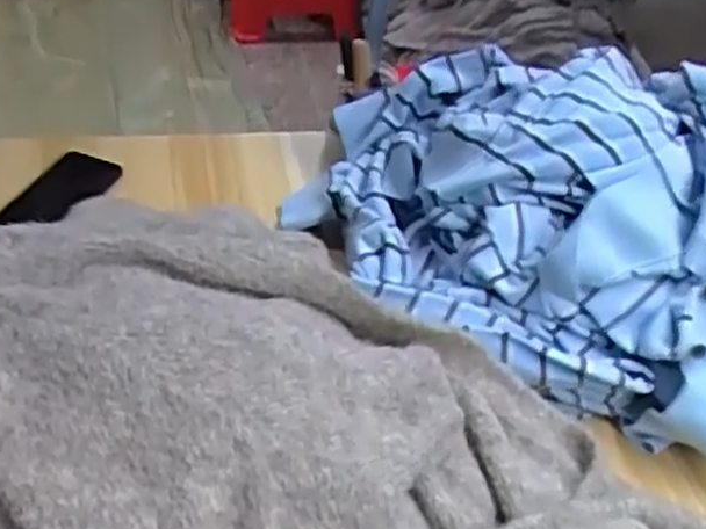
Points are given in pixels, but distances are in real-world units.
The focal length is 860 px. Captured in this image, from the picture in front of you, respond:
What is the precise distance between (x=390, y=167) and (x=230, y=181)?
25.9 centimetres

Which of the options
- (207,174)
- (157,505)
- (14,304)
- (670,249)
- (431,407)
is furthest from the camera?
(207,174)

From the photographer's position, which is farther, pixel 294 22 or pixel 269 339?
pixel 294 22

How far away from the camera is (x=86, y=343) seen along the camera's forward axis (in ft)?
1.620

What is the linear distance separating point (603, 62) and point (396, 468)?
50.5 cm

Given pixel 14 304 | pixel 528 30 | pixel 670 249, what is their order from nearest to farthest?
pixel 14 304 → pixel 670 249 → pixel 528 30

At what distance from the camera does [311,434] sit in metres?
0.520

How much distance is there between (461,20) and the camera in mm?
2496

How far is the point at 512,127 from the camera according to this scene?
0.813 m

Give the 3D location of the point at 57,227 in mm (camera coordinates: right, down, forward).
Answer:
(-217, -27, 620)

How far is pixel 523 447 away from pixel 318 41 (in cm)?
224.7

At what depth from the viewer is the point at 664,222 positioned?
0.794m

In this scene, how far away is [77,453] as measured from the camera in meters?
0.474

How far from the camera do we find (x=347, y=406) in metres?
0.551

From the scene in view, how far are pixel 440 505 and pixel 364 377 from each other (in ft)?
0.327

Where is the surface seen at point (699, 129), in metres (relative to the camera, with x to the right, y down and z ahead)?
(0.333, -0.131, 0.845)

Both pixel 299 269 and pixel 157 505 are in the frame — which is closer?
pixel 157 505

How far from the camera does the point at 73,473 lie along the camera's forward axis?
1.541 ft

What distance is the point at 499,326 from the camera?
0.765m

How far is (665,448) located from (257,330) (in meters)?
0.443

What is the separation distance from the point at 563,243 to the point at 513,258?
0.070m

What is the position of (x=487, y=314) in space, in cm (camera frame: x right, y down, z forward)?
(11.8, 4.5, 77.1)
